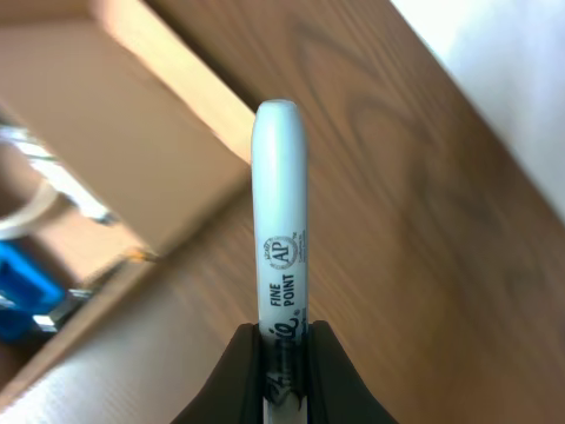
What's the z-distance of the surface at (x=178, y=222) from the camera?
26.5 centimetres

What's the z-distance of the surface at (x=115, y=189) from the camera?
25.1 centimetres

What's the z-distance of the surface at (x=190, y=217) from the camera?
27.2 centimetres

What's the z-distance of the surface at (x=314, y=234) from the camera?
36.0 centimetres

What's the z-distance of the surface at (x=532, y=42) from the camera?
31.0 centimetres

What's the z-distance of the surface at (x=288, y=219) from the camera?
8.0 centimetres

